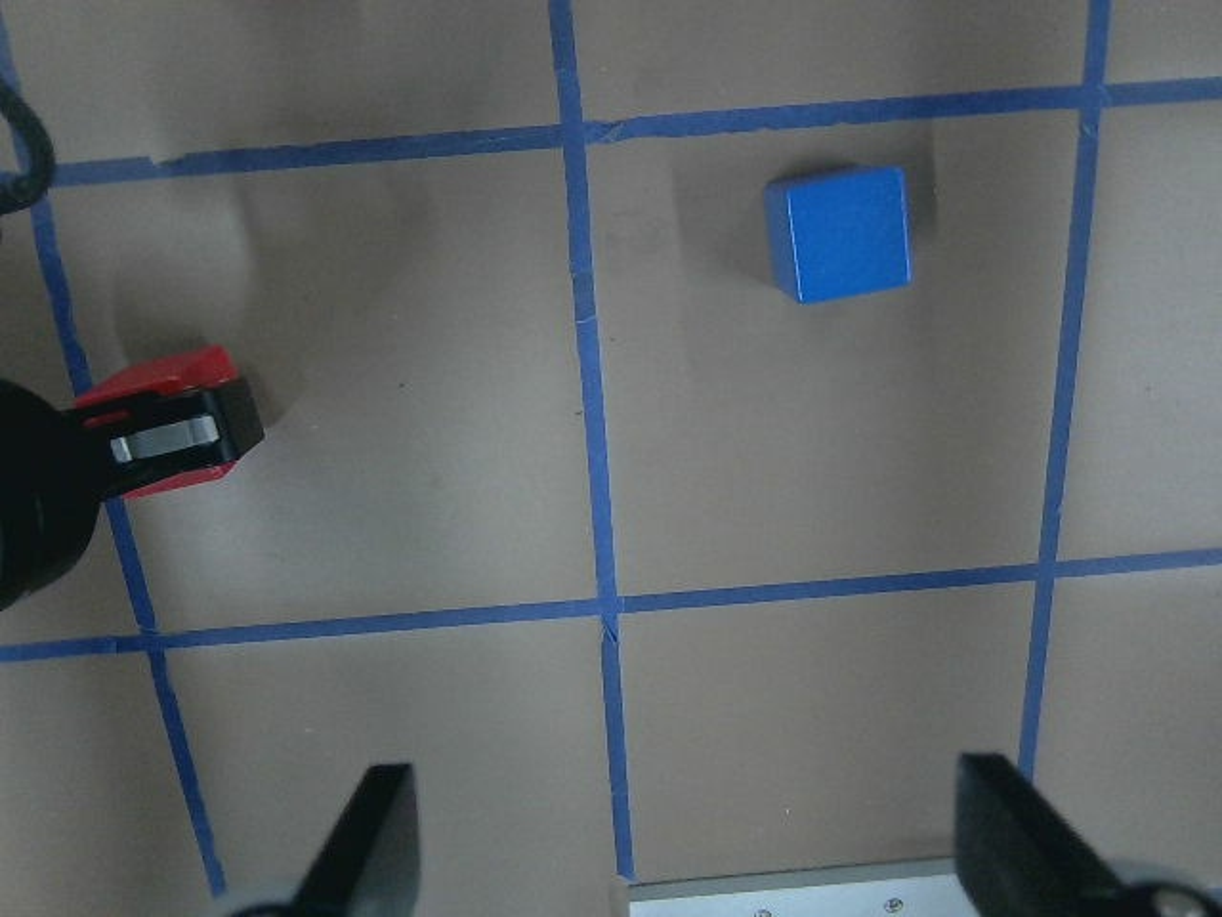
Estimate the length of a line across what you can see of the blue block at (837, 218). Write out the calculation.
Real size: about 5.0 cm
Endpoints: (832, 173), (847, 294)
Size in the image = sqrt((847 - 832)^2 + (294 - 173)^2) = 122 px
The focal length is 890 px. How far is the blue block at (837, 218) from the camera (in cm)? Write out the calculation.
Distance from the camera = focal length * real size / size in the image = 890 * 5.0 / 122 = 36.5 cm
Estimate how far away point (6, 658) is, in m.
0.470
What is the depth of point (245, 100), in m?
0.389
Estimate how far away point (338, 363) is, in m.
0.427
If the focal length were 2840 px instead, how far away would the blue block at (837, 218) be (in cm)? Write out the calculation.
Distance from the camera = focal length * real size / size in the image = 2840 * 5.0 / 122 = 116.4 cm
